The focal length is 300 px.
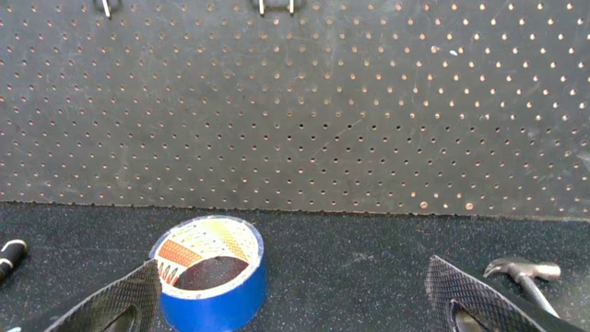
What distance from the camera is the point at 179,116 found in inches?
12.88

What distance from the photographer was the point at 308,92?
30.4 cm

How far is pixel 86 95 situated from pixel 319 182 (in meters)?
0.273

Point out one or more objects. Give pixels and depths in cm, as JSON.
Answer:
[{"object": "blue tape roll", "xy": [211, 271], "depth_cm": 28.5}]

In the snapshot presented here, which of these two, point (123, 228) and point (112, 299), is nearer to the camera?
point (112, 299)

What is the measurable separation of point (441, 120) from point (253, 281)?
0.771 ft

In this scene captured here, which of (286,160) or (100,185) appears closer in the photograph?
(286,160)

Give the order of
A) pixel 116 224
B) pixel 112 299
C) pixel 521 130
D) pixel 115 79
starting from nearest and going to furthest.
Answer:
pixel 112 299
pixel 521 130
pixel 115 79
pixel 116 224

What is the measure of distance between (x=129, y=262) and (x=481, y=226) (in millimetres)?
370

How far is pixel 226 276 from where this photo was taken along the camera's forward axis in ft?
0.920

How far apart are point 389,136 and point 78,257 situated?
0.338 meters

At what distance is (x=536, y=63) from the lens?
0.274 m

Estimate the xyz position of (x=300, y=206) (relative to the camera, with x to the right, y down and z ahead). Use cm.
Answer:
(0.9, 4.3, 35.3)

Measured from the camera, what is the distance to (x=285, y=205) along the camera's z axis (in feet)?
1.164

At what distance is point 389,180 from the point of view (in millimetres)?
332

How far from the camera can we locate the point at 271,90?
0.307m

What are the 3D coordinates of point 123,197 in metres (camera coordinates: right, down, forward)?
(-0.208, 0.035, 0.369)

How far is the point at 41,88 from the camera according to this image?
0.328 metres
